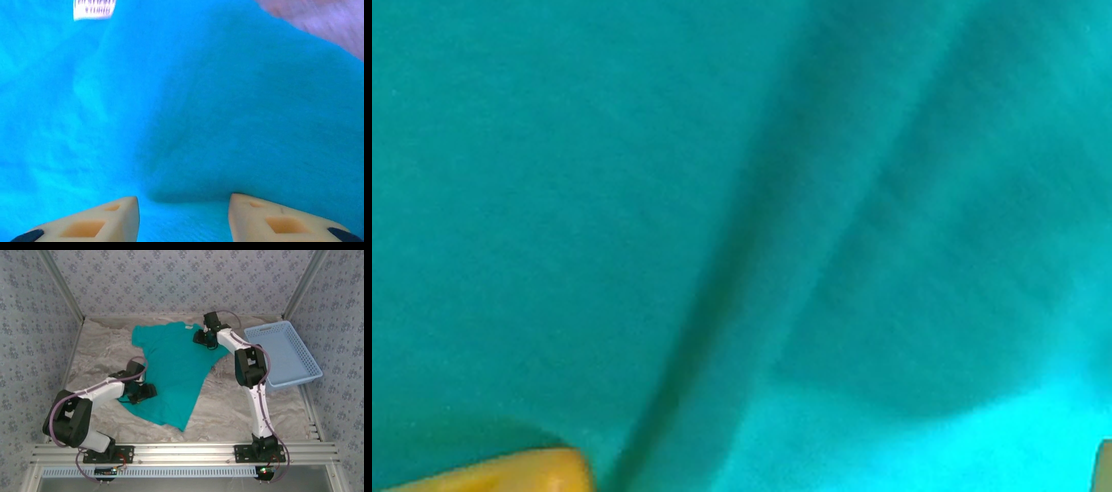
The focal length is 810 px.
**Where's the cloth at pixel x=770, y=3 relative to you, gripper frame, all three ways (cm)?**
left: 0.6 cm / up: 5.4 cm / forward: 1.1 cm

